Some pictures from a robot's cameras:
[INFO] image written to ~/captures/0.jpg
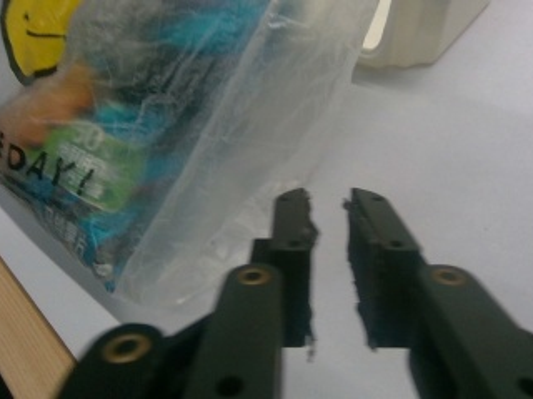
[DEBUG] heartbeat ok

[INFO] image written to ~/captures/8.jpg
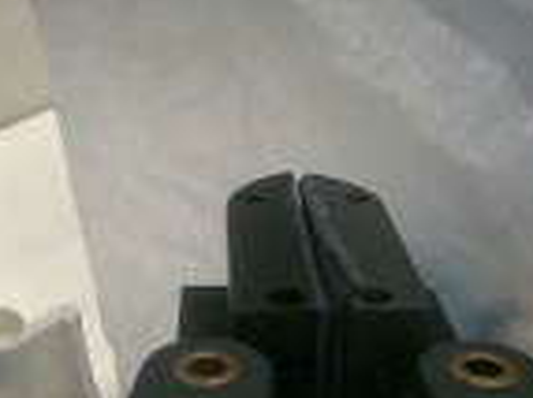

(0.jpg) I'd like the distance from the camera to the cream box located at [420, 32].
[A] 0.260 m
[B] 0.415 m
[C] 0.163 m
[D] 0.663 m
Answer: A
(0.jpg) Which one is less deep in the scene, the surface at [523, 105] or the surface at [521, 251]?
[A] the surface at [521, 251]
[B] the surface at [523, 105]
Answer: A
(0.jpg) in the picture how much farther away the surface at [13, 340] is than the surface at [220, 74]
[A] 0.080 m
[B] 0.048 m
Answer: B
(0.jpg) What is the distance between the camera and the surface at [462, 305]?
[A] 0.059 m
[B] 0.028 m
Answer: A
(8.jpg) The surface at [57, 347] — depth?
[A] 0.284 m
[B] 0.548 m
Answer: A
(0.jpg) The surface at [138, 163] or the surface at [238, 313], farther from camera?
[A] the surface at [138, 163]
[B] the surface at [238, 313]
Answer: A
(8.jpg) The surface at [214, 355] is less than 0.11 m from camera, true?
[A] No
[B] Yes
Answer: B
